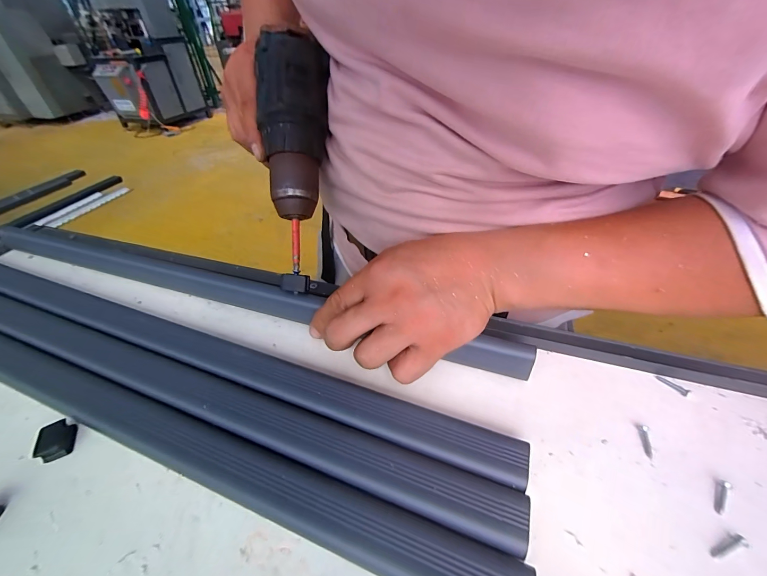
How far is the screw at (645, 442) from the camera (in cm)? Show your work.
Opposite edges: (638, 423), (651, 460)
True size ≈ 2.4 cm
Size in the image = √((651 − 638)² + (460 − 423)²) = 39 px
Focal length ≈ 320 px
Distance from the camera = focal length × true size ÷ size in the image = 320 × 2.4 ÷ 39 = 19.7 cm
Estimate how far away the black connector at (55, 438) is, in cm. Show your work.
Opposite edges: (35, 441), (75, 441)
True size ≈ 2.6 cm
Size in the image = 75 − 35 = 40 px
Distance from the camera = focal length × true size ÷ size in the image = 320 × 2.6 ÷ 40 = 20.8 cm
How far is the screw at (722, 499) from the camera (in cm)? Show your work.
Opposite edges: (723, 479), (720, 515)
True size ≈ 1.9 cm
Size in the image = √((723 − 720)² + (515 − 479)²) = 36 px
Distance from the camera = focal length × true size ÷ size in the image = 320 × 1.9 ÷ 36 = 16.9 cm
